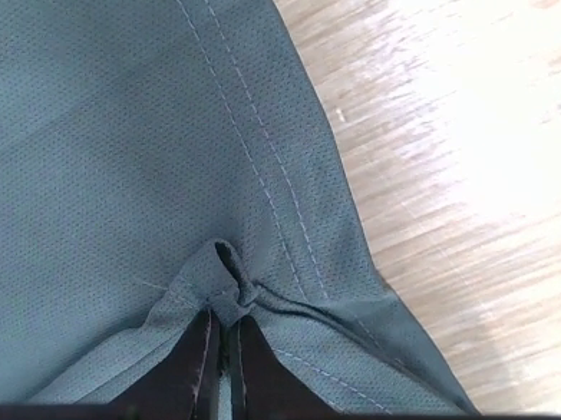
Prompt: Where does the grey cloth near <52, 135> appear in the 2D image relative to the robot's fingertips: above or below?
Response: Above.

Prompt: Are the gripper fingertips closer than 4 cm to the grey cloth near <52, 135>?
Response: Nope.

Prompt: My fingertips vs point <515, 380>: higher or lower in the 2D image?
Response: Higher.

